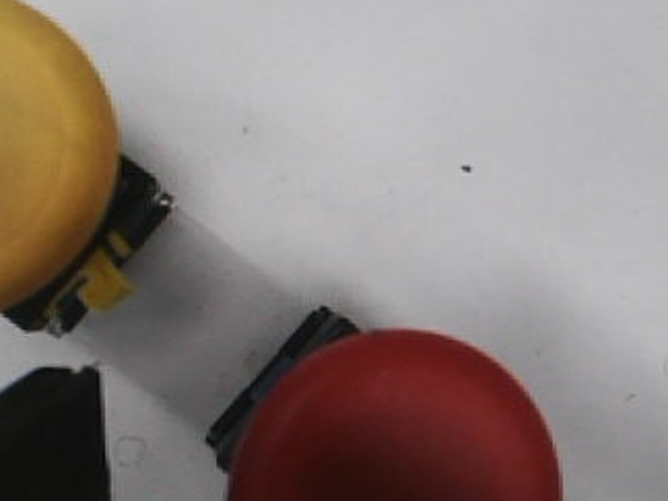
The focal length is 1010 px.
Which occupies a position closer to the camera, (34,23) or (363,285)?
(34,23)

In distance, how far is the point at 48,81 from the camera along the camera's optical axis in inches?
4.67

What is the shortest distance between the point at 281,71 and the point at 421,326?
0.186ft

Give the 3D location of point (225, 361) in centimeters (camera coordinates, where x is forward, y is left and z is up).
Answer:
(19.3, 2.0, -2.1)

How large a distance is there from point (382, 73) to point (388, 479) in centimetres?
10.3

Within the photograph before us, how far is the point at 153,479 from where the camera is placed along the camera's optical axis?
19.0 cm

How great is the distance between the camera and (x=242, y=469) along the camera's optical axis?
12.0 centimetres

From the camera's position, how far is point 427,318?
0.647 feet

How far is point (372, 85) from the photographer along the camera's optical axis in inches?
7.87

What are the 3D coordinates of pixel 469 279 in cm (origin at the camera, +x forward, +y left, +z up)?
(19.9, -2.7, -0.6)

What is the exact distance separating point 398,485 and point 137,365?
86 mm

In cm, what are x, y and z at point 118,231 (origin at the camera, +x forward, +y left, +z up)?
(15.8, 3.2, 0.3)

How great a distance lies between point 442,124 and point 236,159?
4.1cm

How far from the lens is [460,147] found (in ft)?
0.659

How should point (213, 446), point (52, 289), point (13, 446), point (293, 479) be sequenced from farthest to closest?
point (213, 446), point (52, 289), point (293, 479), point (13, 446)

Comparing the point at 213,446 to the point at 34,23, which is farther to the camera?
the point at 213,446

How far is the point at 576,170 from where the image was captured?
0.665 feet

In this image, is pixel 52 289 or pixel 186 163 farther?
pixel 186 163

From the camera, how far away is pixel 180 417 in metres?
0.192

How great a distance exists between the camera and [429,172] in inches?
7.86

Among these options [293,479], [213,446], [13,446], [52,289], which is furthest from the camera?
[213,446]

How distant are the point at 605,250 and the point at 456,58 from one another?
1.94 inches

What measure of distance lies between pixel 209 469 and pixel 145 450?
12 millimetres
